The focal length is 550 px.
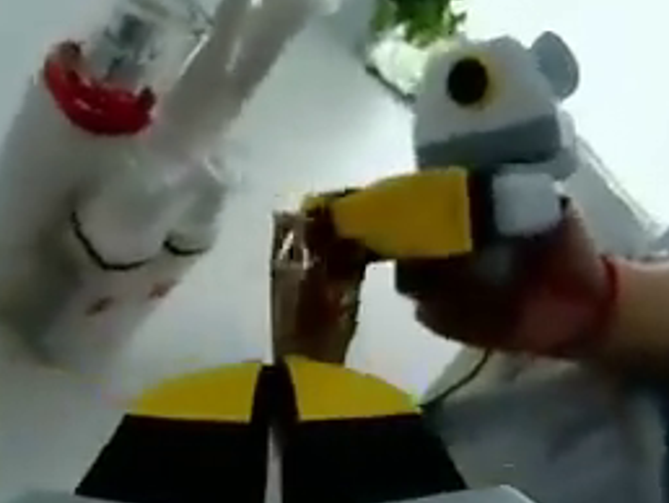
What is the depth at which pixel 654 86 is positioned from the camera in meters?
2.16

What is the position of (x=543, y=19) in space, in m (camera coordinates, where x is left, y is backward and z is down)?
(-1.018, -2.294, -1.018)

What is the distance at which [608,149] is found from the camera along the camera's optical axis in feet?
7.63

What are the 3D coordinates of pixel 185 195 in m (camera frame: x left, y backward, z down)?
(0.055, -0.197, -0.020)

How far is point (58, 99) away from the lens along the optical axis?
16.2 cm

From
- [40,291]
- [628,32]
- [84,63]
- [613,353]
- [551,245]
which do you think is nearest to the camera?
[84,63]

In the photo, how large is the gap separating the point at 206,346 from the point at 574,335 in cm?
20.6

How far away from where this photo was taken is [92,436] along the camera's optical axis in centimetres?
22.4

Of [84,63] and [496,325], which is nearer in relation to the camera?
[84,63]

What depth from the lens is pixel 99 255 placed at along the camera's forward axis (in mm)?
185

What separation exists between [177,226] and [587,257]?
0.662 ft

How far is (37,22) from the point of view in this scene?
38.6cm

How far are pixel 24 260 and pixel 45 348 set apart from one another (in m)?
0.05

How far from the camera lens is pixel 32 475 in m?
0.19

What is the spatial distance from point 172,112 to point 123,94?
0.03 meters

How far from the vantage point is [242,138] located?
510mm

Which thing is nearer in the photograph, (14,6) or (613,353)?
(613,353)

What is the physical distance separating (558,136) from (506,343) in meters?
0.10

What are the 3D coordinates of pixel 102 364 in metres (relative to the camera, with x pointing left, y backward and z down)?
(0.111, -0.253, 0.060)

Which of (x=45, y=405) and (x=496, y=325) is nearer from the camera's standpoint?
(x=45, y=405)

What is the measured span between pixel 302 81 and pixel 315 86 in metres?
0.03

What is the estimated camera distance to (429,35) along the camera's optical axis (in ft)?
3.96

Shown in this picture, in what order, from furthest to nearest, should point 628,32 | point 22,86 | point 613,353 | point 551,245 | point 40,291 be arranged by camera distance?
point 628,32 > point 22,86 > point 613,353 > point 551,245 > point 40,291
